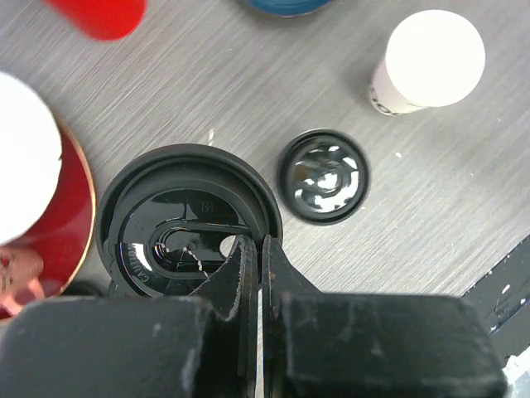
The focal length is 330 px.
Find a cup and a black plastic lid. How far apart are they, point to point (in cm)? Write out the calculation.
Cup: pixel (431, 65), depth ≈ 30.0 cm
Black plastic lid: pixel (323, 170), depth ≈ 29.1 cm
Offset across the image ≈ 14.3 cm
Depth offset = 30.0 - 29.1 = 0.9 cm
Distance = √(offset across the image² + depth offset²) = √(14.3² + 0.9²) = 14.3 cm
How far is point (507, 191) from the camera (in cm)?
41.4
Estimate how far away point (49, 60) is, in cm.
41.5
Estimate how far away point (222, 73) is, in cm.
41.3
